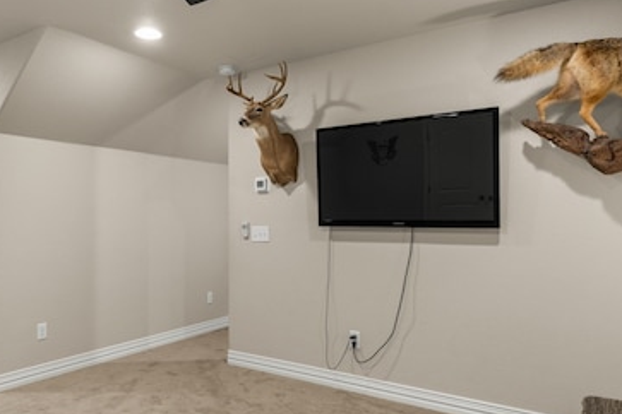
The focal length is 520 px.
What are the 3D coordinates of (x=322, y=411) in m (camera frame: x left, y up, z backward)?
(-0.07, -1.33, -3.37)

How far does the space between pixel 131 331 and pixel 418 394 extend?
2.66 meters

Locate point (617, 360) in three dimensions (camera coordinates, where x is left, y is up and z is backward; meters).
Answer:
(-1.65, -0.84, -3.02)

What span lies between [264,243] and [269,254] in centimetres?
10

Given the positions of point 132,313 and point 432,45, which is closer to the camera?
point 432,45

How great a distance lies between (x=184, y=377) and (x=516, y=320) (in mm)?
2447

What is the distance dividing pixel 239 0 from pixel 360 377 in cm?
264

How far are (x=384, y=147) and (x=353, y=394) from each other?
5.73ft

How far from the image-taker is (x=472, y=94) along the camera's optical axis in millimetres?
3396

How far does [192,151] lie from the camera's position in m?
5.31

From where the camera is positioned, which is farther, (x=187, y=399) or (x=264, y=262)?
(x=264, y=262)

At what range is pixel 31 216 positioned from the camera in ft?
12.6

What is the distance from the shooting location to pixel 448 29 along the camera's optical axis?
3.46 metres

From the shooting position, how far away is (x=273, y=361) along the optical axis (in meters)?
4.12

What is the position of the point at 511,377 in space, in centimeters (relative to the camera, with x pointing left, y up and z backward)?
(-119, -103, -327)

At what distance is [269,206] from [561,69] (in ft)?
7.13

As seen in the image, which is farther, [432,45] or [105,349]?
[105,349]

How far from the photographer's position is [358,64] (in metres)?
3.78

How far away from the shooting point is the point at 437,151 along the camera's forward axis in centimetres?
341

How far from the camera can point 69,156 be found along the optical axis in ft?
13.6

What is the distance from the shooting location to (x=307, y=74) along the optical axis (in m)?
3.98
